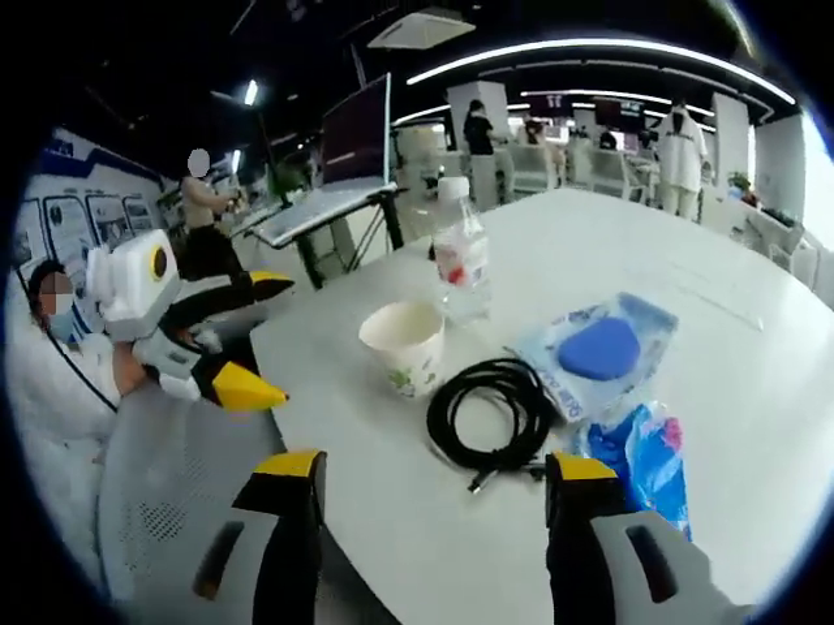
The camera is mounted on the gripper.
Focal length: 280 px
Prompt: How far should the jaws open to grab the bottle?
Response: roughly 5.6 cm

Prompt: Estimate the distance between the camera and the paper cup.
Response: roughly 26.9 cm

